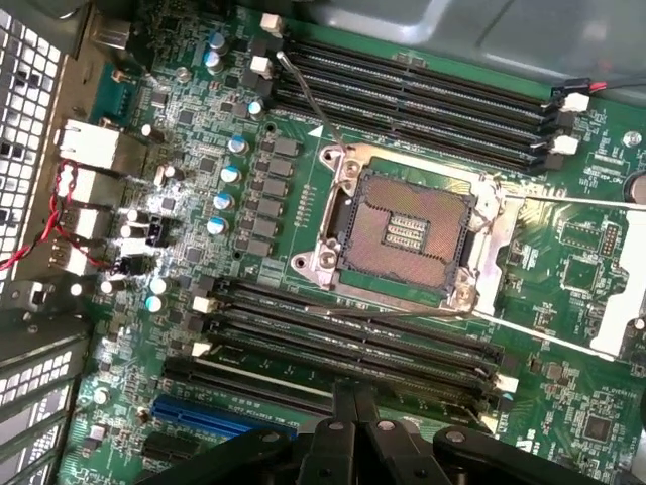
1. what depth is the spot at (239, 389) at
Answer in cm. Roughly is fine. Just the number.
19
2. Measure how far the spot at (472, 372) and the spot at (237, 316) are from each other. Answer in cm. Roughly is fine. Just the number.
12
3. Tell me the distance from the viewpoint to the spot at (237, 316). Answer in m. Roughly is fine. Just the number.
0.20
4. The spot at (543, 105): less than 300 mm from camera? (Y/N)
Y
